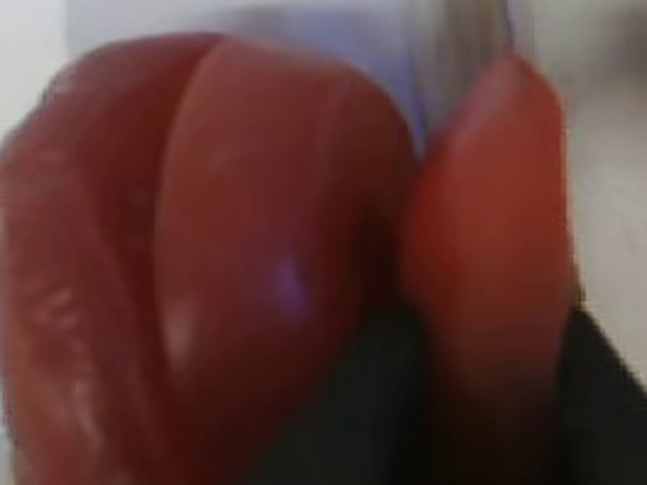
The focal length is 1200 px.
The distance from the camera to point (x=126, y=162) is 0.12 m.
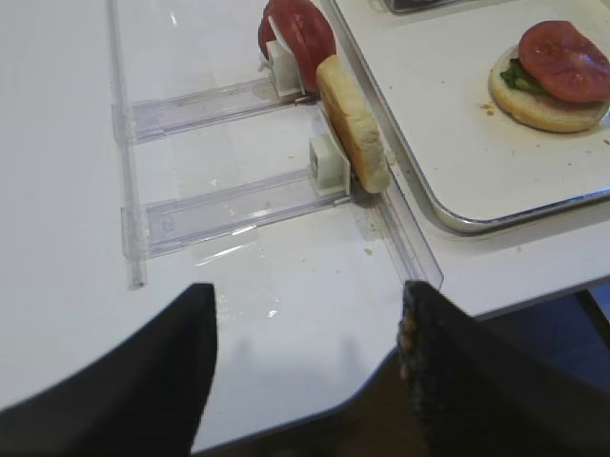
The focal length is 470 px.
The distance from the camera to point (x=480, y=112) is 0.36 m.
